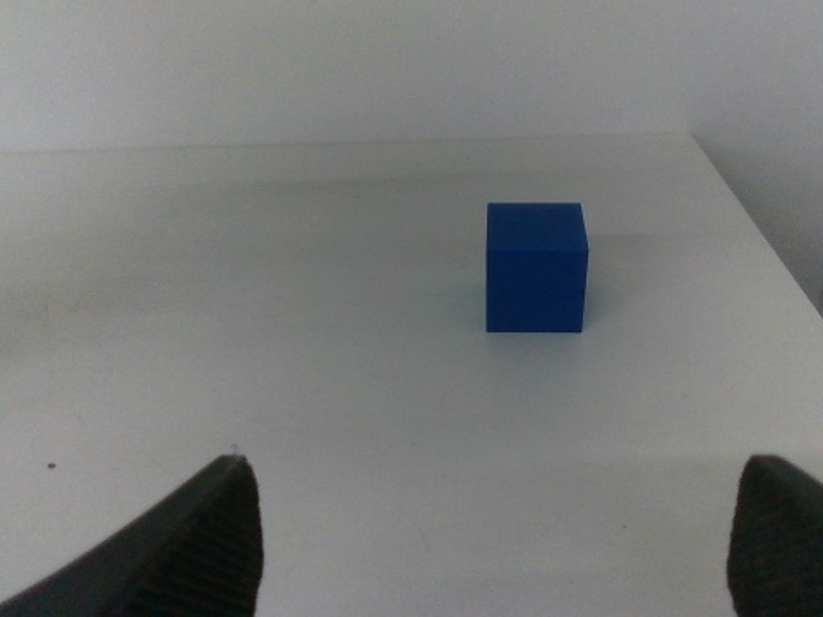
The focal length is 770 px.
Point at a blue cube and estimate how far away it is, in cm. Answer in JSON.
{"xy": [537, 245], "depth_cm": 36.7}
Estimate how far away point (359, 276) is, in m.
0.443
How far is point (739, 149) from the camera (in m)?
0.618
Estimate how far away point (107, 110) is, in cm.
58.9
